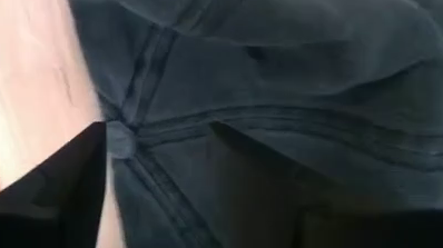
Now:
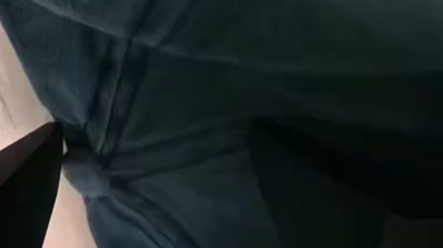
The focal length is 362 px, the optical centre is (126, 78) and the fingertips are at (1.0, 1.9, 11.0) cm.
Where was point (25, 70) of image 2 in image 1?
[86, 66]
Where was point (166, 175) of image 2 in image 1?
[172, 144]
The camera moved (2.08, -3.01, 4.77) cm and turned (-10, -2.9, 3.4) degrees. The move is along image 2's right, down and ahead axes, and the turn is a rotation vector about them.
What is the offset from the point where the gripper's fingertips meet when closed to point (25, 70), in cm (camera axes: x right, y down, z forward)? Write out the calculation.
Match in image 1: (86, 66)
Lens distortion: small
With the camera's turn undone = (86, 66) rotated by (10, 2.9, -3.4) degrees = (101, 4)
Disparity in x = 101 - 25 = 76 px
Pixels from centre = 101 - 126 = -25 px
Depth = (focal length * move right - pixels from centre * move ahead) / disparity = (362 * 2.08 - (-25) * 4.77) / 76 = (752.96 - (-119.25)) / 76 = 872.21 / 76 = 11.5 cm
Right of the camera = (x - centre x) * depth / focal length = (25 - 126) * 11.5 / 362 = -3.2 cm
Down from the camera = (y - centre y) * depth / focal length = (70 - 78) * 11.5 / 362 = -0.3 cm
From the fingertips = (right, down, depth) - fingertips = (-3.2, -0.3, 11.5) - (1.0, 1.9, 11.0) = (-4.2, -2.2, 0.5) cm
Between the fingers? no
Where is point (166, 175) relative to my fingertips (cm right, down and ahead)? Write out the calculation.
Match in image 1: (172, 144)
Lens distortion: small
With the camera's turn undone = (172, 144) rotated by (10, 2.9, -3.4) degrees = (192, 77)
Disparity in y = 77 - 175 = -98 px
Pixels from centre = 77 - 78 = -1 px
Depth = (focal length * move down - pixels from centre * move ahead) / disparity = (362 * (-3.01) - (-1) * 4.77) / (-98) = (-1089.62 - (-4.77)) / (-98) = -1084.85 / (-98) = 11.1 cm
Right of the camera = (x - centre x) * depth / focal length = (166 - 126) * 11.1 / 362 = 1.2 cm
Down from the camera = (y - centre y) * depth / focal length = (175 - 78) * 11.1 / 362 = 3.0 cm
From the fingertips = (right, down, depth) - fingertips = (1.2, 3.0, 11.1) - (1.0, 1.9, 11.0) = (0.2, 1.1, 0.1) cm
Between the fingers? maybe
